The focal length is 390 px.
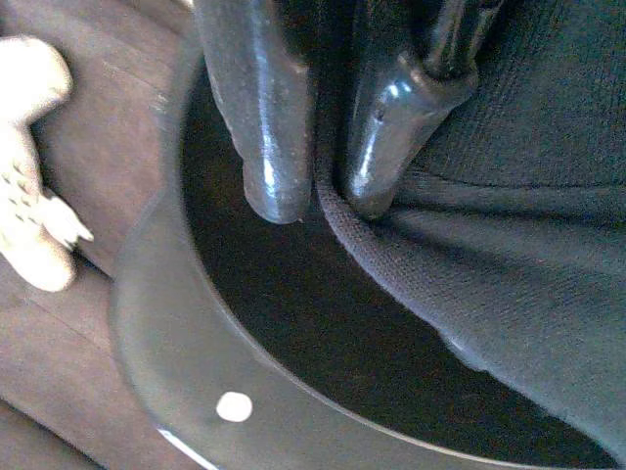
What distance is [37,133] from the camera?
0.437 m

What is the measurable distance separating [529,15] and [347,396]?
0.622ft

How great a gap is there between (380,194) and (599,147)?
0.158ft

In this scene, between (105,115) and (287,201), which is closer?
(287,201)

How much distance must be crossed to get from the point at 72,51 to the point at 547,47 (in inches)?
17.22

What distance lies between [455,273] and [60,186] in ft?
1.691

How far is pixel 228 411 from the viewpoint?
22.0cm

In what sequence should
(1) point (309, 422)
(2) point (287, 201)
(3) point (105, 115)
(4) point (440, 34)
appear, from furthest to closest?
(3) point (105, 115)
(1) point (309, 422)
(2) point (287, 201)
(4) point (440, 34)

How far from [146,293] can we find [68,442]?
1.322ft

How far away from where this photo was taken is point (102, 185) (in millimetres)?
432

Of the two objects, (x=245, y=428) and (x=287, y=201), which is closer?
(x=287, y=201)

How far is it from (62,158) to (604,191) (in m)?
0.507

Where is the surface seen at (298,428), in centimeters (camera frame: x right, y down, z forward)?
(-0.8, 10.4, 21.5)

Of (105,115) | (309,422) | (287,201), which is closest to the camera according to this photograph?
(287,201)

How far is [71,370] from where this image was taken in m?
0.502

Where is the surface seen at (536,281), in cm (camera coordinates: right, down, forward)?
(5.0, 0.9, 8.7)

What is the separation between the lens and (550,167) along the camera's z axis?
8.5 centimetres

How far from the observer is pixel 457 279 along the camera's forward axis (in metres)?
0.086

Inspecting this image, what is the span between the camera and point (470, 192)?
90mm

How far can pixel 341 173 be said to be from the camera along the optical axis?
7.9cm

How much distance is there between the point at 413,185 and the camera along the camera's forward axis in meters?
0.092

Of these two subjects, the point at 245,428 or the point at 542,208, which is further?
the point at 245,428

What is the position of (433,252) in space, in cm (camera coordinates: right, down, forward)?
(2.7, 0.2, 8.9)
